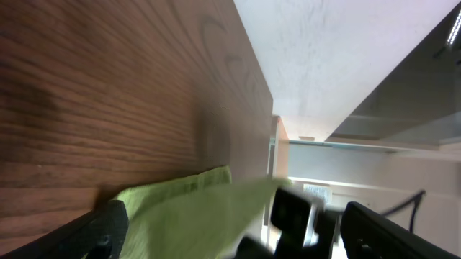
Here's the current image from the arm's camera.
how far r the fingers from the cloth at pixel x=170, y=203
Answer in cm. 14.3 cm
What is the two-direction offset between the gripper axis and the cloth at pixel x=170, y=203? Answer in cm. left 5.8 cm, down 8.8 cm
